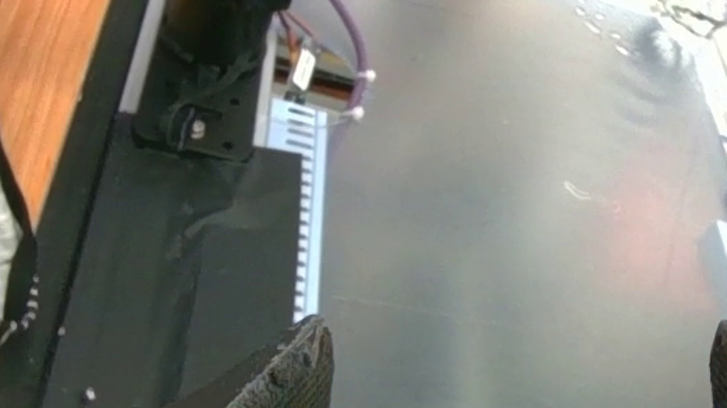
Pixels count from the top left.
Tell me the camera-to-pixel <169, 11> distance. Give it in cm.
Estimated at 60.7 centimetres.
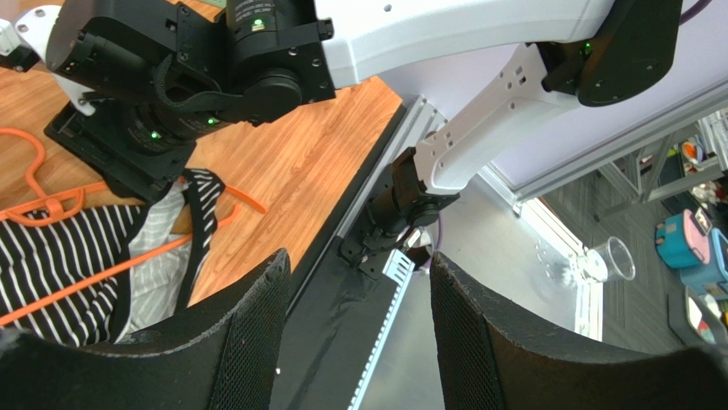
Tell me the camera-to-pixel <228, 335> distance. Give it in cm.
Estimated at 8.0 centimetres.
